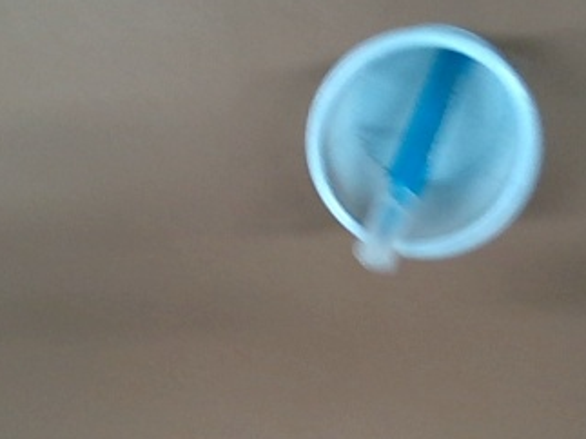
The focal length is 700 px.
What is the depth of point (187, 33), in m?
0.380
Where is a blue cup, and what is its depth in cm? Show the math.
Location: (334, 175)
Opposite edges: (362, 44), (485, 243)
Size in the image = sqrt((485 - 362)**2 + (243 - 44)**2) = 234 px
Actual size ~ 9.4 cm
Depth = focal length * actual size / size in the image = 700 * 9.4 / 234 = 28.1 cm
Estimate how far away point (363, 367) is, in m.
0.438
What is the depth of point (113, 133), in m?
0.414
